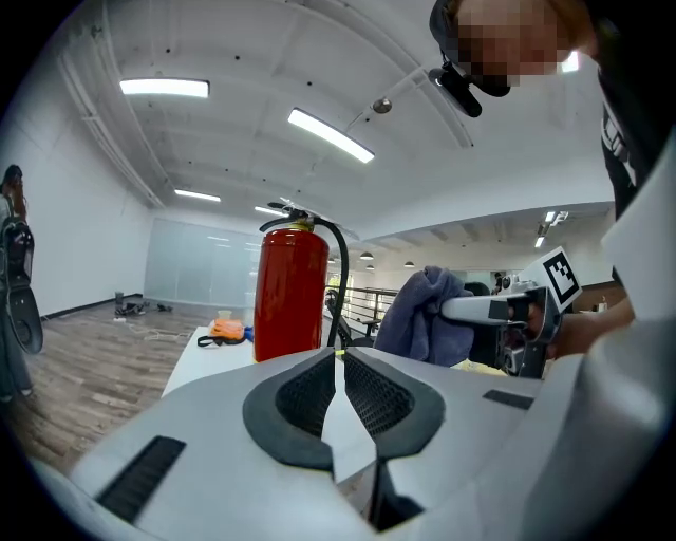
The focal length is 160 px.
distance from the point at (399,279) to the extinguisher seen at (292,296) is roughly 5.07 meters
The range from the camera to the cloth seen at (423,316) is 0.17 meters.
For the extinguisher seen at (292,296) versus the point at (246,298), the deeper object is the point at (246,298).
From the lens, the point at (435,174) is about 2.40 meters away.
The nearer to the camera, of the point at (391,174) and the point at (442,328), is the point at (442,328).
